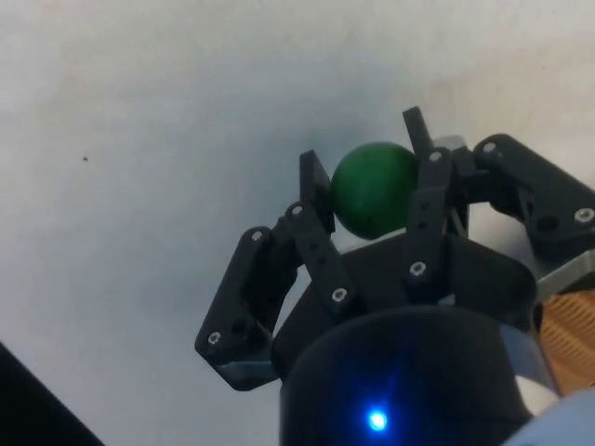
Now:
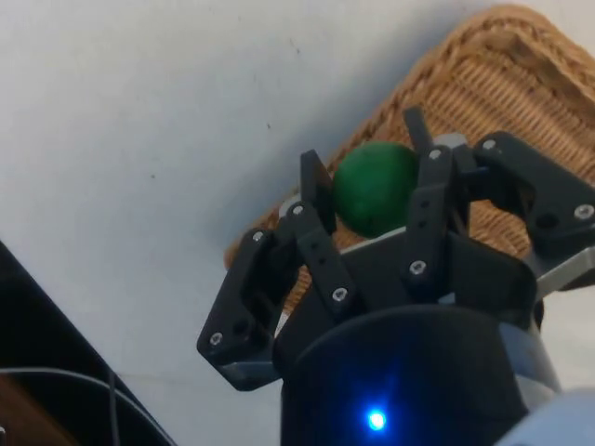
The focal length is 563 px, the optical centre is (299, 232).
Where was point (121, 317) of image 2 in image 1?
out of view
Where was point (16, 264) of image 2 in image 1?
[67, 415]
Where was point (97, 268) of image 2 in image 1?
[153, 421]
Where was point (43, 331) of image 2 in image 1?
out of view
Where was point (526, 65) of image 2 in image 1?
out of view
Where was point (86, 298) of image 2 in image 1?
out of view
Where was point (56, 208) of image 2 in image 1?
[114, 371]
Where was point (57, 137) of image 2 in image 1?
[121, 312]
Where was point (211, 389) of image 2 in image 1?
out of view
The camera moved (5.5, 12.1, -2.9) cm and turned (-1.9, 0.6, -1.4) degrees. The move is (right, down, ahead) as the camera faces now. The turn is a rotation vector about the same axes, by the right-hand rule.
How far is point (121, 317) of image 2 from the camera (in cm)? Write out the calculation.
Match in image 1: out of view, so can't triangulate
Depth by eye: about 61.9 cm
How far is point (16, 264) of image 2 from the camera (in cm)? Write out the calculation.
Match in image 1: (67, 415)
Lens distortion: small
Corrected for the turn = (67, 415) rotated by (1.9, -0.6, 1.4) degrees = (58, 390)
Parallax in y = 390 - 264 = 126 px
Pixels from centre = 390 - 232 = 158 px
Depth = (focal length * move down - pixels from centre * move ahead) / parallax = (563 * 12.1 - 158 * (-2.9)) / 126 = (6812.3 - (-458.2)) / 126 = 7270.5 / 126 = 57.7 cm
